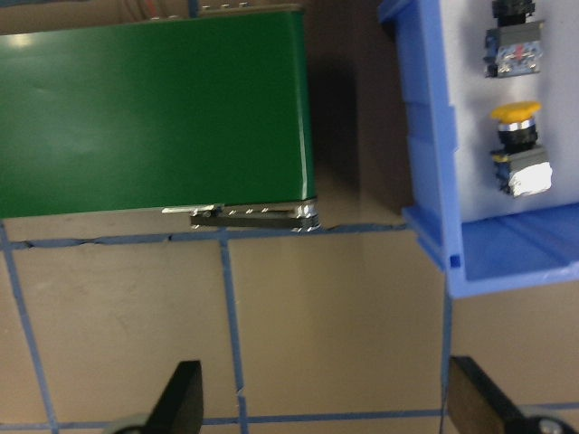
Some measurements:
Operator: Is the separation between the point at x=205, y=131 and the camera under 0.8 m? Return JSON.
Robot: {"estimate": true}
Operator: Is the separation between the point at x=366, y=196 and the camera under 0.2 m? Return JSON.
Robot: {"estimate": false}
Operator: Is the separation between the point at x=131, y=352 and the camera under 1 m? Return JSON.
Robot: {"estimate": true}
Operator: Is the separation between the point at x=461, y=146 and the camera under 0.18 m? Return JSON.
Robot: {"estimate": false}
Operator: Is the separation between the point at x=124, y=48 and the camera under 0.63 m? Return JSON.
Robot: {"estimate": true}
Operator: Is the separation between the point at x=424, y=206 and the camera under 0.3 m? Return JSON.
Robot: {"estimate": false}
